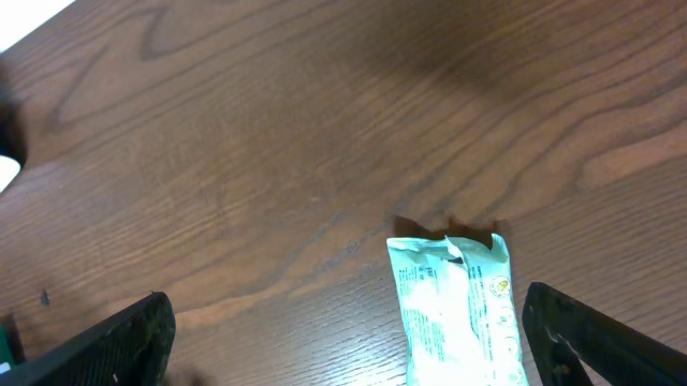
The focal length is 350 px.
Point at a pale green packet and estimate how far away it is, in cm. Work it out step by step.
Position in the image: (452, 273)
Endpoints: (402, 319), (512, 304)
Span in the image = sqrt((512 - 402)^2 + (319 - 304)^2) = 111 px
True span: about 6.8 cm
Distance from the camera = focal length * true span / span in the image = 350 * 6.8 / 111 = 21.4 cm
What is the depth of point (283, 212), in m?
0.279
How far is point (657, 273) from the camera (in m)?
0.211
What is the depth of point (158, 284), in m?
0.309
